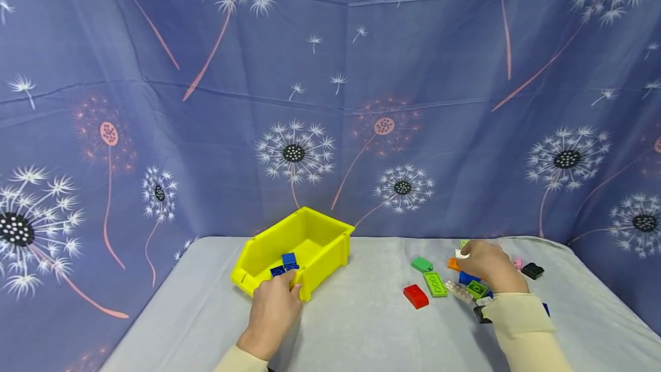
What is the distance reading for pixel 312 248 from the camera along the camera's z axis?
71.7 centimetres

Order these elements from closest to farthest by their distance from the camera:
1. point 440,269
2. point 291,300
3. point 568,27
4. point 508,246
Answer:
1. point 291,300
2. point 568,27
3. point 440,269
4. point 508,246

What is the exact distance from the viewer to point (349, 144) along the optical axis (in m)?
0.62

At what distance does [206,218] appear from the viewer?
2.523ft

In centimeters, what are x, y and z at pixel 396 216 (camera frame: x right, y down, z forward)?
(17.5, 8.9, 74.3)

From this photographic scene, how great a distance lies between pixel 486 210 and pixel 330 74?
21.66 inches

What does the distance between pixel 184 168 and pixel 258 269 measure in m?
0.32

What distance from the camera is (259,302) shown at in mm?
443

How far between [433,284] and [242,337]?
1.383 ft

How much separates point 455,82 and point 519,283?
1.353 ft

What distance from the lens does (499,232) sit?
774 mm

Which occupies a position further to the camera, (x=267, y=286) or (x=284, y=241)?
(x=284, y=241)

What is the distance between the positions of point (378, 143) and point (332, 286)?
1.212 feet

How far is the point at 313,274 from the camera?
56.7 centimetres

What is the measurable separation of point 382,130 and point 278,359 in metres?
0.53

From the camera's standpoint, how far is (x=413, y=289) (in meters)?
0.60

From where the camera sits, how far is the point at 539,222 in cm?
75.4

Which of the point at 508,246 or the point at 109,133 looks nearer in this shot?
the point at 109,133

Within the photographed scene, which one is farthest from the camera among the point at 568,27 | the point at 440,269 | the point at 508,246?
the point at 508,246

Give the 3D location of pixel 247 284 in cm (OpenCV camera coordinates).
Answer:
(-17.8, 23.4, 59.5)

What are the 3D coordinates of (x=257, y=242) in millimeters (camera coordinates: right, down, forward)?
(-163, 140, 619)

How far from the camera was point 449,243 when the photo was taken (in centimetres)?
75.9

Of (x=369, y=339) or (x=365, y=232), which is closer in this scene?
(x=369, y=339)
